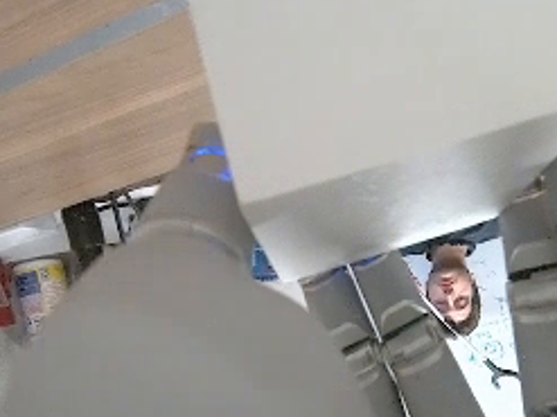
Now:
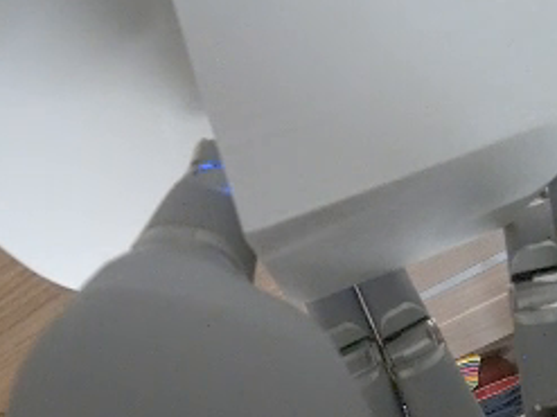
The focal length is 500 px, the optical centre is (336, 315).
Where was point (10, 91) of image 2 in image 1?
out of view
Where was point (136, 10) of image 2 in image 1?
out of view
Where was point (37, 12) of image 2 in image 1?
out of view
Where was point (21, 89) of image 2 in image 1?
out of view
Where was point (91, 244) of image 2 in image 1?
out of view
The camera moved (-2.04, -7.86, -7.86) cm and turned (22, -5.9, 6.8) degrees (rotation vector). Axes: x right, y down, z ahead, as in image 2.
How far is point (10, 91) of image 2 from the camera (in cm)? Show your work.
Same point in image 1: out of view, so can't triangulate
Depth ≈ 12.4 cm
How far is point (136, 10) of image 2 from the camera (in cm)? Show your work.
Same point in image 1: out of view, so can't triangulate
Depth ≈ 12.0 cm
